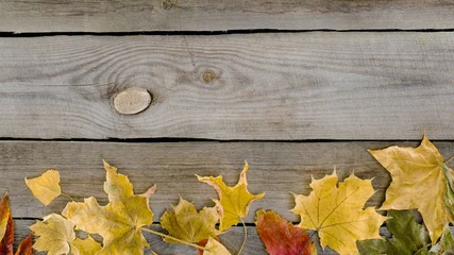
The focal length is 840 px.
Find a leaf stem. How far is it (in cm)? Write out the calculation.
Location: (173, 239)
Endpoints: (141, 227), (204, 249)
Size in pixels = sqrt((204 - 141)^2 + (249 - 227)^2) = 67 px
Real size: about 8.0 cm
Depth = focal length * real size / size in pixels = 840 * 8.0 / 67 = 100.3 cm
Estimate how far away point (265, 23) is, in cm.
102.3
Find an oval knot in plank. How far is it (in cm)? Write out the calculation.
Location: (132, 101)
Endpoints: (113, 105), (151, 97)
Size in pixels = sqrt((151 - 113)^2 + (105 - 97)^2) = 39 px
Real size: about 4.8 cm
Depth = focal length * real size / size in pixels = 840 * 4.8 / 39 = 103.4 cm
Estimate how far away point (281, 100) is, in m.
1.021
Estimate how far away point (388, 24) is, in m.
1.015
